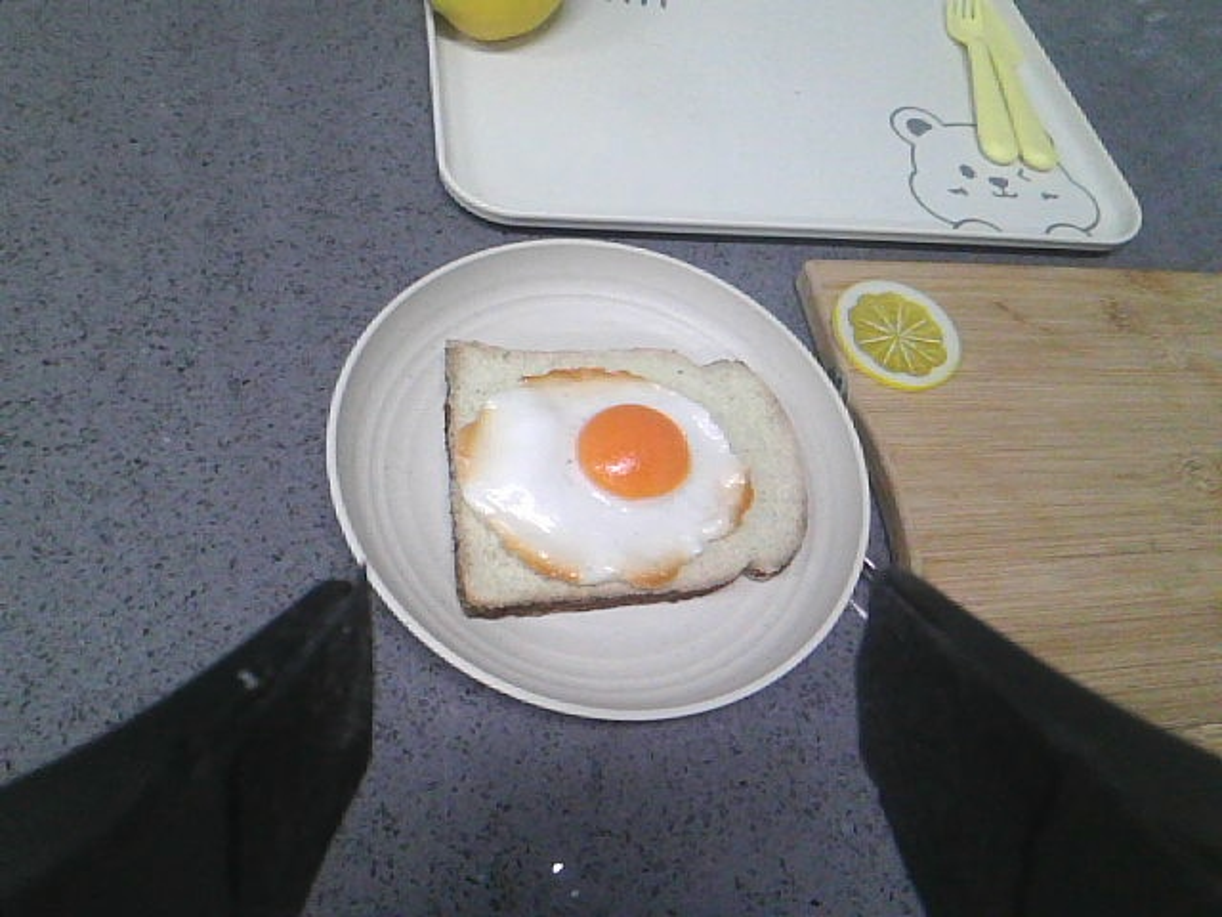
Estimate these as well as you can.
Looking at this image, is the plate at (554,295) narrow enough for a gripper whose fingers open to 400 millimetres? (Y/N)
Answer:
Y.
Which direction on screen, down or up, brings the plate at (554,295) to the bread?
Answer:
Down.
